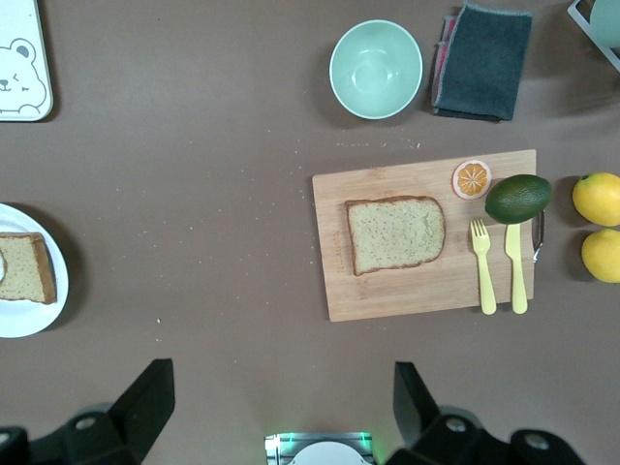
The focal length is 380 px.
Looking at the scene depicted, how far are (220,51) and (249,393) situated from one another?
1.834 ft

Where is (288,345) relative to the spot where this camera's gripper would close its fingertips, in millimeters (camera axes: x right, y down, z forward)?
(-30, 130, 474)

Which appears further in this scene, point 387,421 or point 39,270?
point 387,421

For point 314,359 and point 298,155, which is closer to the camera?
point 298,155

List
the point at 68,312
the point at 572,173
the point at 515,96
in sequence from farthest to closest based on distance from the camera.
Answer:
the point at 68,312, the point at 572,173, the point at 515,96

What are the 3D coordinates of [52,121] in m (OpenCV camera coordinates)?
(-0.388, -0.168, 0.555)

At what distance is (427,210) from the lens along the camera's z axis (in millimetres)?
551

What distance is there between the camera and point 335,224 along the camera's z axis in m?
0.572

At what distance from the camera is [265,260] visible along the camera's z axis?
603 millimetres

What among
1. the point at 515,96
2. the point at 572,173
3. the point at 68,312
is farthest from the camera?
the point at 68,312

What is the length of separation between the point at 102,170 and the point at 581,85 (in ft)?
2.354

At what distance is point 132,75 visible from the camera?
53.8 centimetres

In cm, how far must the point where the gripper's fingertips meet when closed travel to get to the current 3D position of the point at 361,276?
43.7

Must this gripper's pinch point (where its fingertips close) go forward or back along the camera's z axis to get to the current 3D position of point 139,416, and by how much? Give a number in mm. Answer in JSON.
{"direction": "back", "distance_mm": 44}

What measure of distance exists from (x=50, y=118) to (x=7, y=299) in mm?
295

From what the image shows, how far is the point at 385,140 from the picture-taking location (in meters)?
0.555

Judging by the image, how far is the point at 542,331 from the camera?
62.4cm

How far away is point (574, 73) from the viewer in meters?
0.527

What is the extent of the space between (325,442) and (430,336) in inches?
10.79

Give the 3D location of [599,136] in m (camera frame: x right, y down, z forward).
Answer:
(0.422, -0.144, 0.546)

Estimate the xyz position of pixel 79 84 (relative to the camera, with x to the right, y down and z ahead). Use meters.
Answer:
(-0.339, -0.218, 0.542)

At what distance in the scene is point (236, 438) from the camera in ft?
2.249

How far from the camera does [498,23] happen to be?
50.1cm

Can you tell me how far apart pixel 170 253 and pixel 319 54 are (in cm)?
37.8

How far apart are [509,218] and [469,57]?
228mm

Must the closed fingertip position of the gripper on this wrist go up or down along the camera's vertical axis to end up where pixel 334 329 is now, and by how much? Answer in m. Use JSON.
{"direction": "down", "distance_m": 0.101}

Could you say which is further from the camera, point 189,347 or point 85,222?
point 189,347
